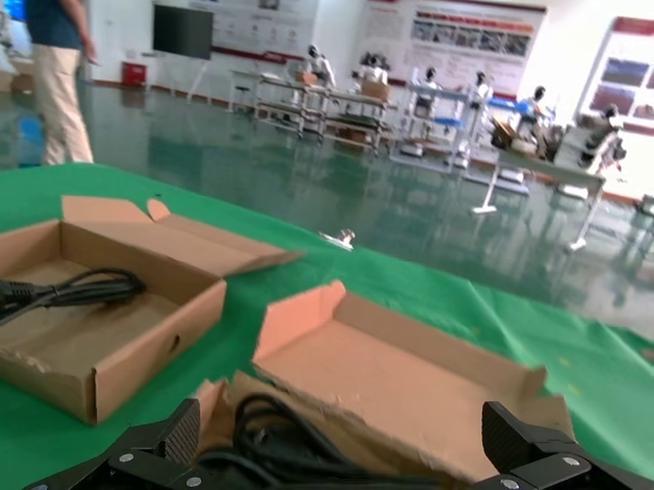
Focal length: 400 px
Find how much deeper the surface at (100, 358) is than the surface at (110, 382) in this image. In centimetres, please.
Roughly 6.7 cm.
How far are the surface at (552, 409) and the surface at (123, 291) from each other, in centimetres?
Roughly 43.2 cm.
Can you tell how far the surface at (552, 409) is from the camera, in centimetres?
Roughly 33.9 cm.
Tell me the distance from the viewpoint to the surface at (330, 332). In centimetres, please.
Roughly 45.9 cm.
how far away is the surface at (246, 357) from the camera in this shot
In centimetres, please.
Roughly 40.6 cm.
Check whether the distance from the camera to the surface at (123, 291) is below 76 cm.
Yes.
Can you estimate how far the surface at (330, 332) is from the surface at (100, 358), in centimetres?
Roughly 23.3 cm.
distance camera the surface at (468, 390)
In centimetres, please.
Roughly 40.8 cm.
